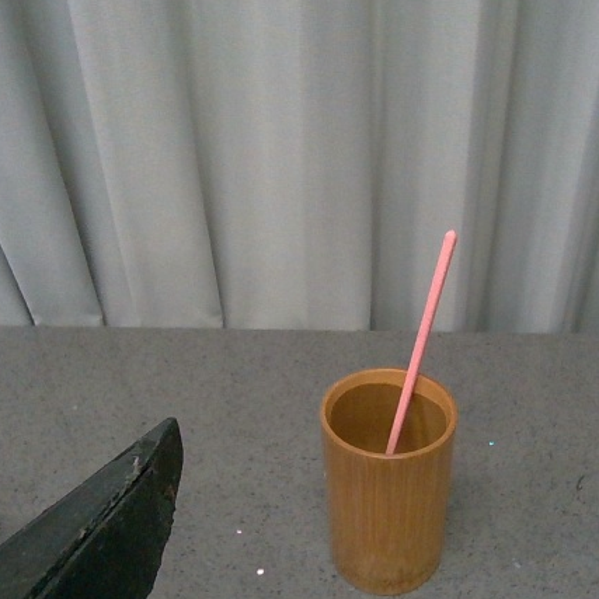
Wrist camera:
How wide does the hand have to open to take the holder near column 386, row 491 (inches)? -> 2.9 in.
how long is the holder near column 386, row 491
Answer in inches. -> 5.8 in.
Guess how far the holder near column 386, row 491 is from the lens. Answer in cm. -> 31.9 cm.
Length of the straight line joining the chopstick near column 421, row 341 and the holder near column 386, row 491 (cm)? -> 9.5 cm.
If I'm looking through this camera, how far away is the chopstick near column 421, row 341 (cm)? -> 35.6 cm.
